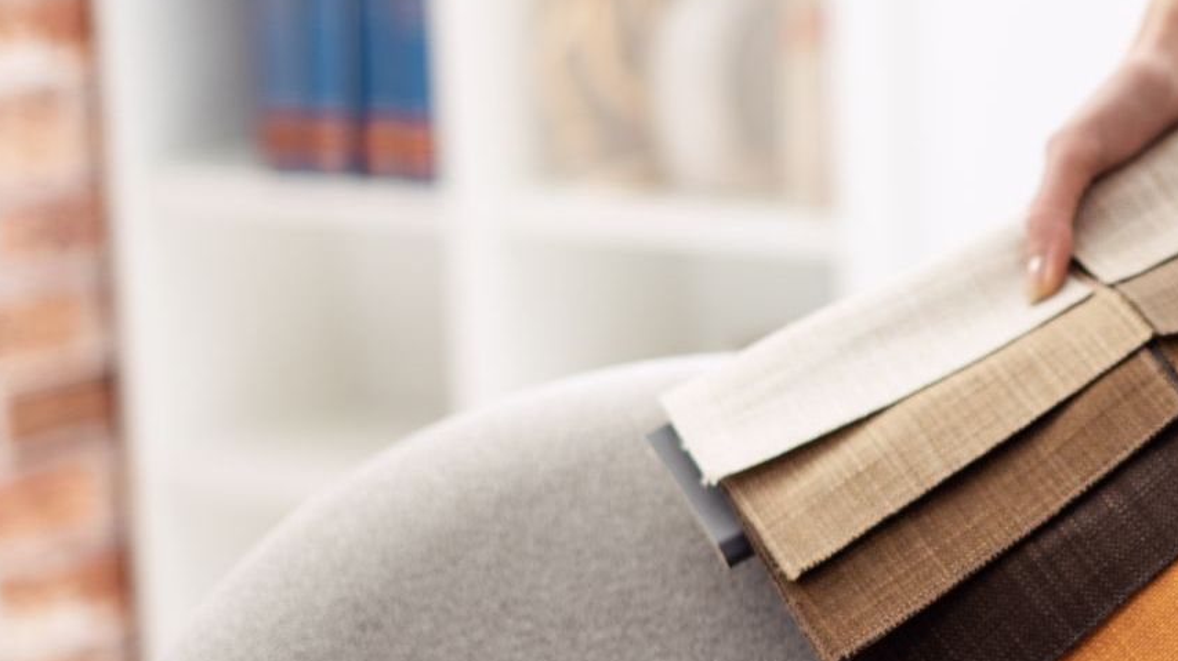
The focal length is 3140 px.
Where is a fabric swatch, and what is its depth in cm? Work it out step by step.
Position in the image: (924, 435)
Edges: (756, 536), (1138, 318)
Apparent span = √((1138 - 756)² + (536 - 318)²) = 440 px
Physical span ≈ 14.2 cm
Distance from the camera = focal length · physical span / apparent span = 3140 · 14.2 / 440 = 101.3 cm
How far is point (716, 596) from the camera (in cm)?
103.4
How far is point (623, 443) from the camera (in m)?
1.064
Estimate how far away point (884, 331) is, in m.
1.063
